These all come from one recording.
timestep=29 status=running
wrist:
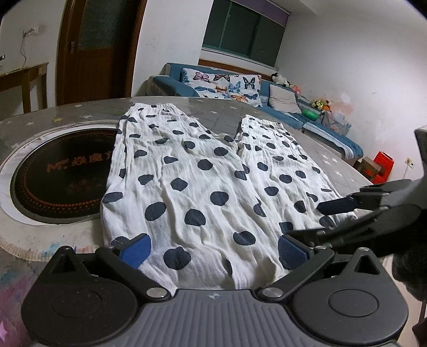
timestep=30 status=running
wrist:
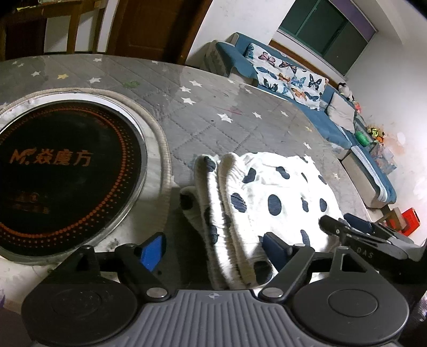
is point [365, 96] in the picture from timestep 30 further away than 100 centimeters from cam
Yes
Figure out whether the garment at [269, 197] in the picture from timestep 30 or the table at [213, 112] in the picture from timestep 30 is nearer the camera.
The garment
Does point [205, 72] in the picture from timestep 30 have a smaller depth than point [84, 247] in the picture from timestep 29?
No
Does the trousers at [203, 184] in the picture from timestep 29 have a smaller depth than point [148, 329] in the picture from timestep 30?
No
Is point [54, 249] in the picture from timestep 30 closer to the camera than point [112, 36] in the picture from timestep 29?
Yes
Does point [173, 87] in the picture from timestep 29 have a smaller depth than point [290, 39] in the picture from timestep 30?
Yes
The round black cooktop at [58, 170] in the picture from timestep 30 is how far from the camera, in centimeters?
About 16 centimeters
